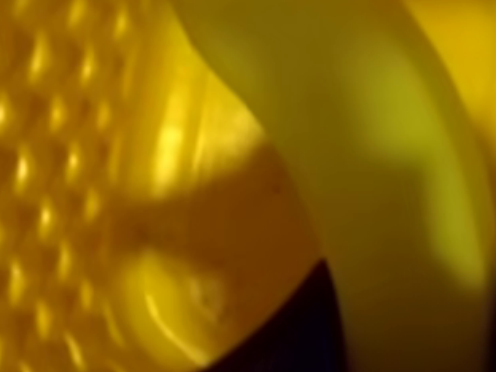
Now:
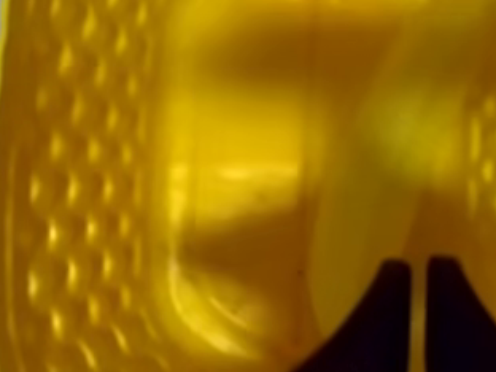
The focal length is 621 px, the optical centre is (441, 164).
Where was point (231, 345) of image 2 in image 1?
[211, 353]
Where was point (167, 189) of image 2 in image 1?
[154, 156]
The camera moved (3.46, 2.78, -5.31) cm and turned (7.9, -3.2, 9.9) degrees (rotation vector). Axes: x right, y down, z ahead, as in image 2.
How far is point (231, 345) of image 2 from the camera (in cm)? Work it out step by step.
Same point in image 1: (211, 353)
Lens distortion: too large to triangulate
Depth ≈ 24.4 cm
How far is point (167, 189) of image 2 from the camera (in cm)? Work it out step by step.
Same point in image 1: (154, 156)
Lens distortion: too large to triangulate
Depth ≈ 24.3 cm
